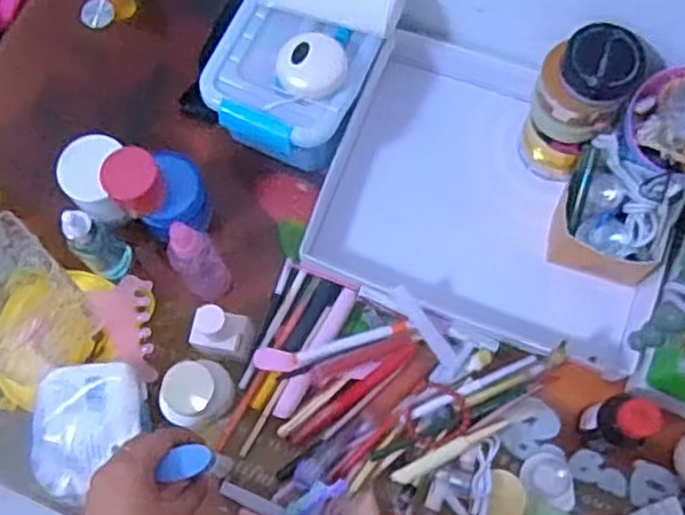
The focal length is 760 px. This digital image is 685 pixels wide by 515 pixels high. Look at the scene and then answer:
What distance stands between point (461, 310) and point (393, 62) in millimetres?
256

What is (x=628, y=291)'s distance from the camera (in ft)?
2.218

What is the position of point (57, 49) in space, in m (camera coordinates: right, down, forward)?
(-0.295, -0.215, 0.781)

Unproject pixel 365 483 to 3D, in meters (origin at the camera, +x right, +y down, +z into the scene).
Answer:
(0.019, 0.190, 0.632)

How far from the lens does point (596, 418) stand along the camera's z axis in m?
0.613

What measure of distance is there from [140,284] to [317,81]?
244 mm

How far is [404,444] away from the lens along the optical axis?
637 mm

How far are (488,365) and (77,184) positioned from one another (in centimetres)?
39.4

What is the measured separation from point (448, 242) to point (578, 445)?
0.213 metres

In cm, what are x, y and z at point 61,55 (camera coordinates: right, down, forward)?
(-29.2, -20.9, 78.1)

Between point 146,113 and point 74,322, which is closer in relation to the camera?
point 74,322

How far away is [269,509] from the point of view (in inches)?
24.41

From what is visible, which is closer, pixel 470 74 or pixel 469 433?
pixel 469 433

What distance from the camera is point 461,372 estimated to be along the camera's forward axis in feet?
2.116

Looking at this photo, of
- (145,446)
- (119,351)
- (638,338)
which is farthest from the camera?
(119,351)

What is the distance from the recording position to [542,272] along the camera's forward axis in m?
0.698

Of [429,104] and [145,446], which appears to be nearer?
[145,446]

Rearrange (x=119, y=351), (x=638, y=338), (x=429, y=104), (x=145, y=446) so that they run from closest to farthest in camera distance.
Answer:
1. (x=145, y=446)
2. (x=638, y=338)
3. (x=119, y=351)
4. (x=429, y=104)

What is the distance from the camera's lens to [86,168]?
26.28 inches

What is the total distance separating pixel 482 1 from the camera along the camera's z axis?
2.185 ft

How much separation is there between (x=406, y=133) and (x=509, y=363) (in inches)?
9.44

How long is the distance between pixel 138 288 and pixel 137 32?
284 mm

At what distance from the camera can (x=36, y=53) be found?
0.779 metres
